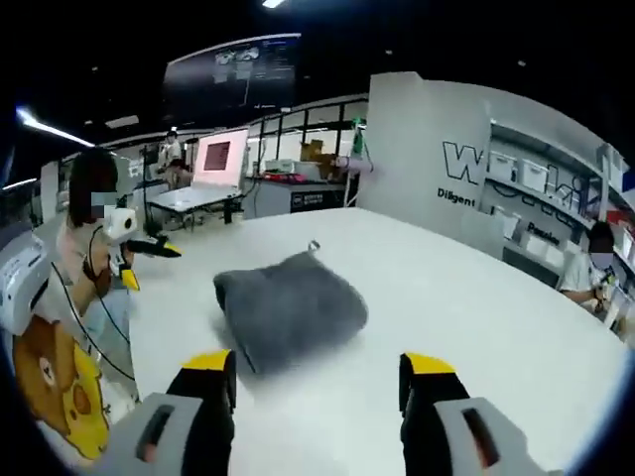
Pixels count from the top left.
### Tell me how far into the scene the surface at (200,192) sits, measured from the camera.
637mm

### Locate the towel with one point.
(290,307)

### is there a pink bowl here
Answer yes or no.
No

